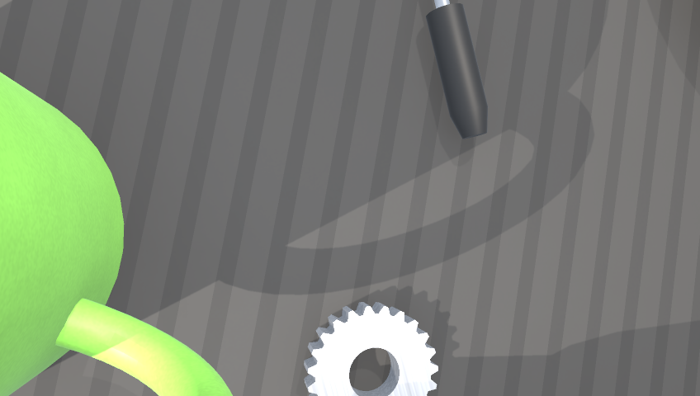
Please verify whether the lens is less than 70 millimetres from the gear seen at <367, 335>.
No
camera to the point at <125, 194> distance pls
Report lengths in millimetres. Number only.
130
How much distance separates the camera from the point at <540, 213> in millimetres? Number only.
154
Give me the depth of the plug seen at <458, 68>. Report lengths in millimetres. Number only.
140
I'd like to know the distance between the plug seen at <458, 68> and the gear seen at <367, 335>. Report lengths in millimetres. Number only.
76
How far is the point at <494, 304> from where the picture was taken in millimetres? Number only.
149
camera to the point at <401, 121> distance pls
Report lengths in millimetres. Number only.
146
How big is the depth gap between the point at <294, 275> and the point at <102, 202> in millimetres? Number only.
25
